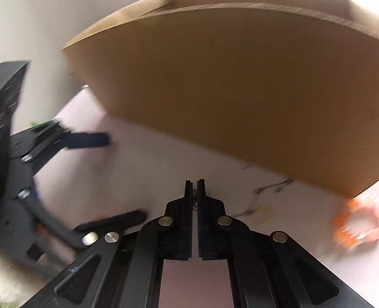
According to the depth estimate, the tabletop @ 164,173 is 123 mm from the camera.
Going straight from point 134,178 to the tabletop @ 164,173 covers 25 mm.
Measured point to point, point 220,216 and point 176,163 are 55 mm apart.
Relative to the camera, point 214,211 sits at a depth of 88 mm.
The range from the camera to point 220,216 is 83 mm.
